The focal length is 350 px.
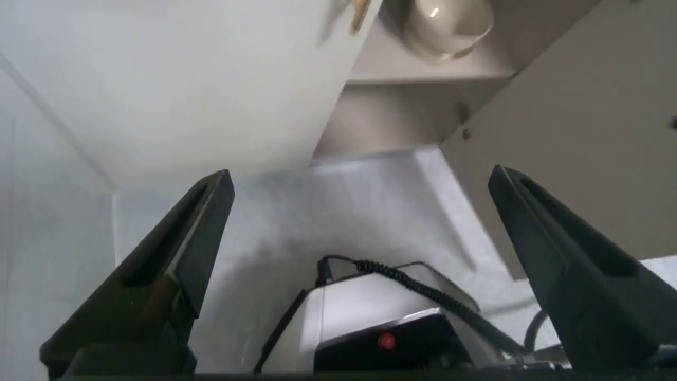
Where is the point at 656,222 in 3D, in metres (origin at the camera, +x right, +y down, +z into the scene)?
(0.525, 0.045, 0.550)

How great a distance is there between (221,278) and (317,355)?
319 mm

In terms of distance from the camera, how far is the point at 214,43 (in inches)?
15.08

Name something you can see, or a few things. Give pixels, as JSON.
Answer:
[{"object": "bowl", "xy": [450, 23]}]

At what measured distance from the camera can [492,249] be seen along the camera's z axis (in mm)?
1024

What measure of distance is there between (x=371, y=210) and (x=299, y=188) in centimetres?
20.7

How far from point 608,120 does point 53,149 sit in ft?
2.814

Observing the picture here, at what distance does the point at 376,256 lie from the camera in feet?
2.969

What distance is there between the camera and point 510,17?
0.686m

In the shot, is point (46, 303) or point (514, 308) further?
point (514, 308)

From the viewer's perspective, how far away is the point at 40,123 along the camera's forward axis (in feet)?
1.409

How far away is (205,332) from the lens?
28.76 inches

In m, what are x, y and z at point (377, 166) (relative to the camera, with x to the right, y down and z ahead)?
(0.127, -0.082, 1.004)

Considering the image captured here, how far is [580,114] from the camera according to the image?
1.974ft

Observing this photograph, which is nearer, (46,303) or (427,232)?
(46,303)

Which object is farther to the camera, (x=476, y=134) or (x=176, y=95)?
(x=476, y=134)

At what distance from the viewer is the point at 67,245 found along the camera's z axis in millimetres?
541

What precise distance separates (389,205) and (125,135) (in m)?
0.672
